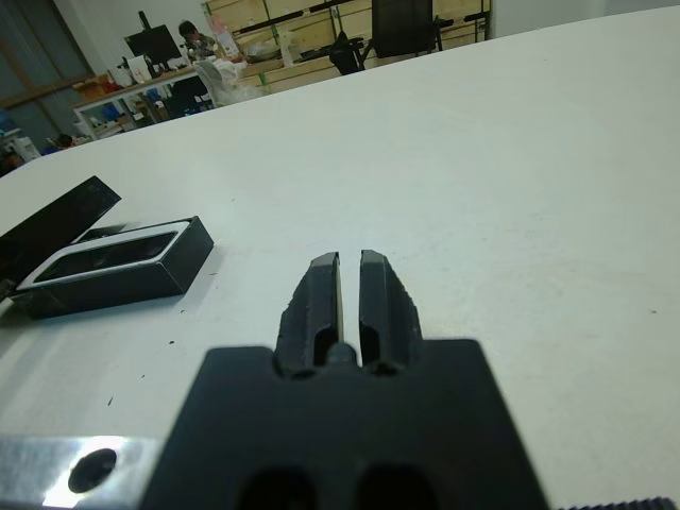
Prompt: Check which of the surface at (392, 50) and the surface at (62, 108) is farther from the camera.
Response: the surface at (62, 108)

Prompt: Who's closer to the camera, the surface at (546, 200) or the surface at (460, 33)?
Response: the surface at (546, 200)

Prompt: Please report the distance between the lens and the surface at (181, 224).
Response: 0.19 meters

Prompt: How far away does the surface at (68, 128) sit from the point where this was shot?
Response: 4.34 meters

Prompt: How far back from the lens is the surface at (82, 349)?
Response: 0.16 meters

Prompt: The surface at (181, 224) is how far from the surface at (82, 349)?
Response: 0.08 meters

